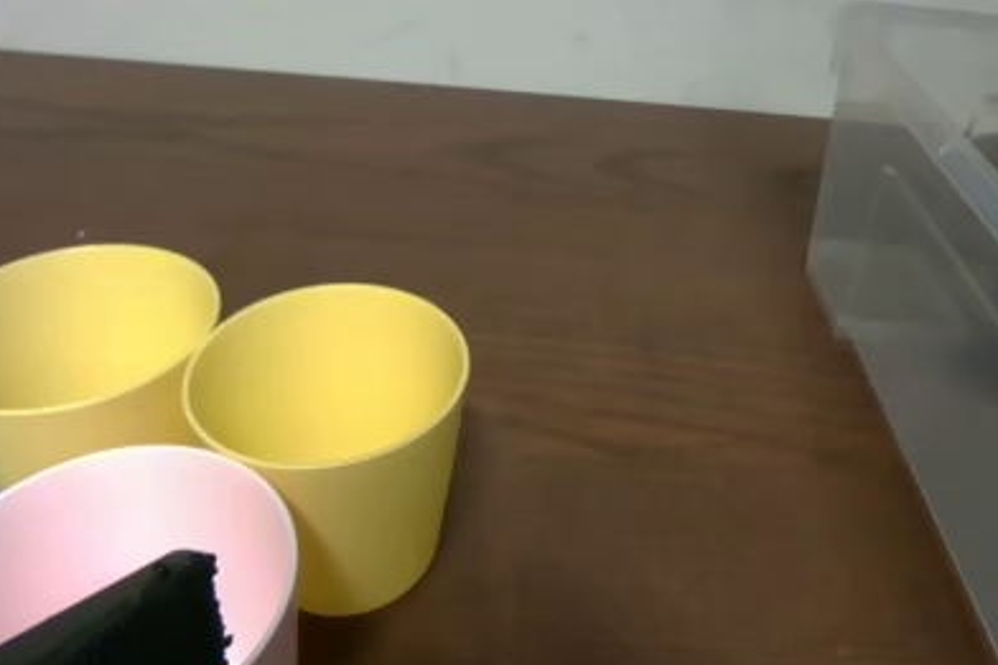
### How wide is the yellow cup at <329, 373>, for grasping purposes? (Unit: m)
0.063

### Sanity check: how long is the yellow cup at <329, 373> really? (Unit: m)
0.095

### how far away is the yellow cup at <329, 373> from the camera in this shot
(Unit: m)
0.274

